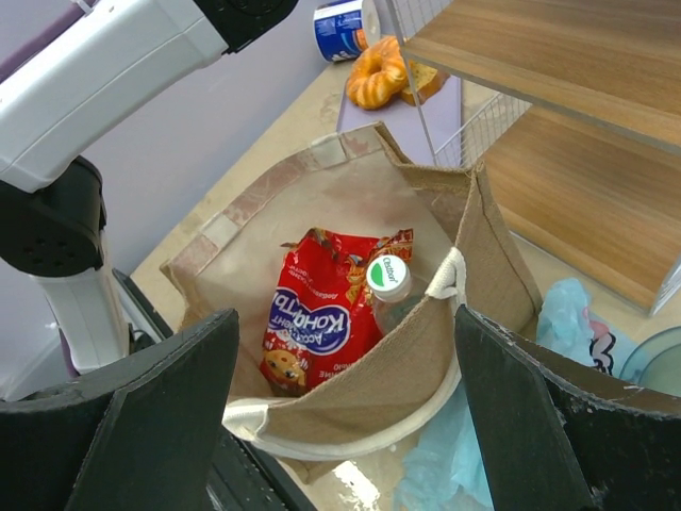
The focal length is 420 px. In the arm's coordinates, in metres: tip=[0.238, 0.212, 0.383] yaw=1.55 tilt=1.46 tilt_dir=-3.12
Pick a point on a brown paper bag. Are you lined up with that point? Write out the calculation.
Brown paper bag: pixel (351, 409)
Going straight down, the gripper lands at: (458, 438)
Gap right in the image ≈ -0.067 m
Gap up in the image ≈ 0.014 m
Image right, in the arm's axes = (cos(yaw), sin(yaw)) = (cos(1.55), sin(1.55)) = (0.021, 1.000)
Image up, in the arm's axes = (-sin(yaw), cos(yaw)) = (-1.000, 0.021)
Move = gap right · image right + gap up · image up = -0.067 · (0.021, 1.000) + 0.014 · (-1.000, 0.021) = (-0.015, -0.067) m
Target = tip + move = (0.238, 0.212) + (-0.015, -0.067) = (0.223, 0.145) m
Distance to move = √((-0.015)² + (-0.067)²) = 0.069 m
Lined up (within 0.02 m)? 0.069 ≥ 0.02, so no
